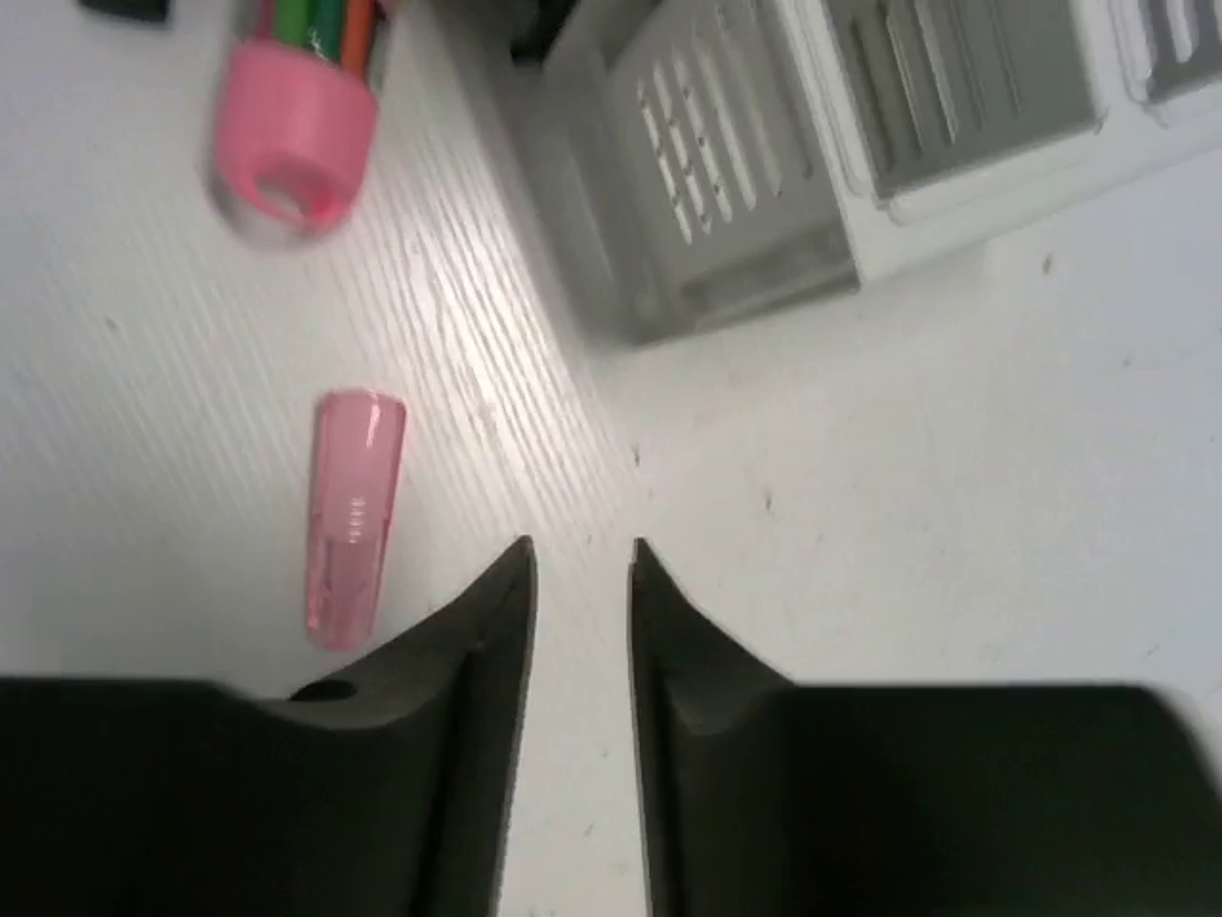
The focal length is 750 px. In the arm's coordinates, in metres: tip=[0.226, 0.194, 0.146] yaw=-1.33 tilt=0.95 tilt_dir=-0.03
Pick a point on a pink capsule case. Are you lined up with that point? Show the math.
Pink capsule case: pixel (294, 115)
Going straight down, the gripper lands at: (471, 519)
Offset right in the image ≈ -0.059 m
Offset up in the image ≈ 0.113 m
Image right, in the arm's axes = (cos(yaw), sin(yaw)) = (cos(-1.33), sin(-1.33)) = (0.238, -0.971)
Image up, in the arm's axes = (-sin(yaw), cos(yaw)) = (0.971, 0.238)
Move = offset right × image right + offset up × image up = -0.059 × (0.238, -0.971) + 0.113 × (0.971, 0.238) = (0.096, 0.084) m
New position = tip + move = (0.226, 0.194) + (0.096, 0.084) = (0.322, 0.278) m
Length of the move = √(0.096² + 0.084²) = 0.128 m
Lined up (within 0.02 m)? 0.128 ≥ 0.02, so no
